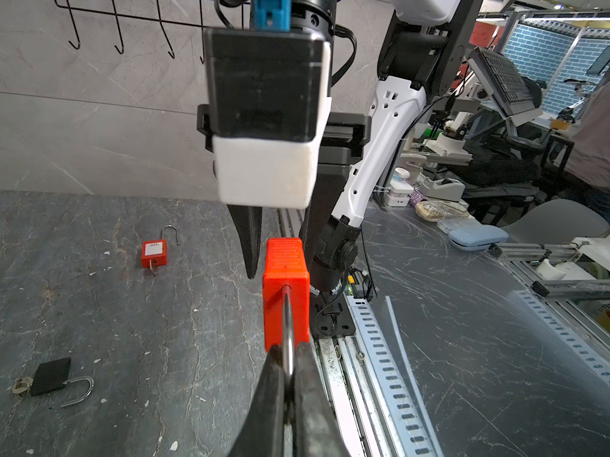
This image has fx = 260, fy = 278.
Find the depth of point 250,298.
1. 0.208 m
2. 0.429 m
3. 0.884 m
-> 2.
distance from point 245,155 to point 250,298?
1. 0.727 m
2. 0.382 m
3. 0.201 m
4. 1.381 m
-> 2.
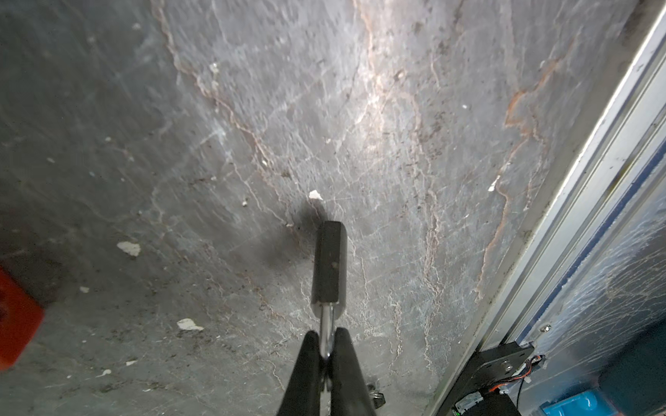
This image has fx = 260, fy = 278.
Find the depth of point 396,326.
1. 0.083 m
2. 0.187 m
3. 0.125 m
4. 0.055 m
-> 2.
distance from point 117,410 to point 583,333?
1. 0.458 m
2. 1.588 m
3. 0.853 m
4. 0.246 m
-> 1.
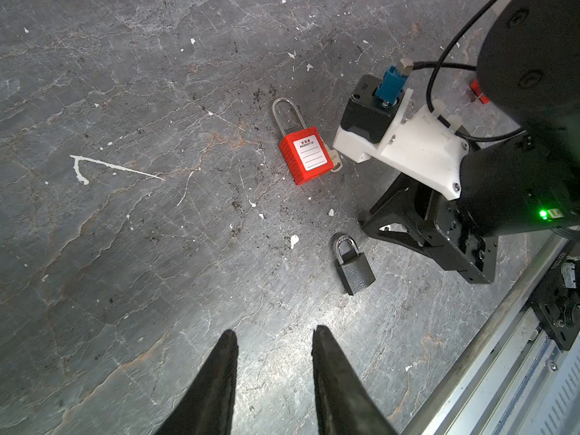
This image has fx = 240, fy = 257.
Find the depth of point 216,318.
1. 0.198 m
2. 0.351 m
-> 1.
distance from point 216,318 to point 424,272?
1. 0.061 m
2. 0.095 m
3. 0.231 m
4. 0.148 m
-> 3.
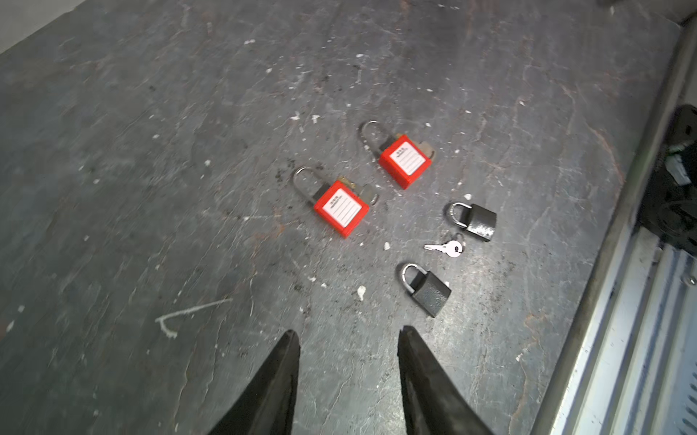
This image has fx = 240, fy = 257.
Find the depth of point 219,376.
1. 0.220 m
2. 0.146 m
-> 1.
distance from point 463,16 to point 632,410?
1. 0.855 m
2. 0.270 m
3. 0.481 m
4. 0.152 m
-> 3.
